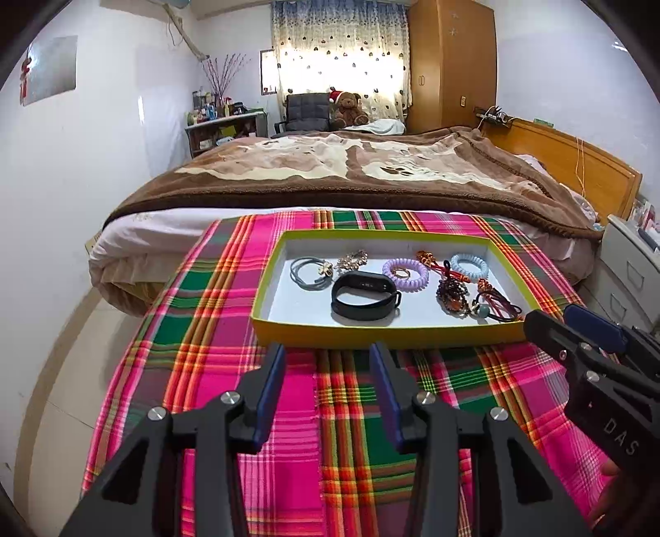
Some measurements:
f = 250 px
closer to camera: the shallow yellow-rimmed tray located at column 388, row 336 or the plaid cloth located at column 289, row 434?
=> The plaid cloth
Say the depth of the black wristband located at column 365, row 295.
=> 10.1 inches
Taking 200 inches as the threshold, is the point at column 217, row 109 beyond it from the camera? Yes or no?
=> No
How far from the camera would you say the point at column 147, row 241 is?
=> 19.3 inches
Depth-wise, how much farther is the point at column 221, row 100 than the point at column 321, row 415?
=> 69.4 inches
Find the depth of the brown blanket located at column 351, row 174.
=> 30.3 inches
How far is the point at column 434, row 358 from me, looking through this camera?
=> 7.7 inches
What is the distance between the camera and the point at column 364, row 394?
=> 6.9 inches
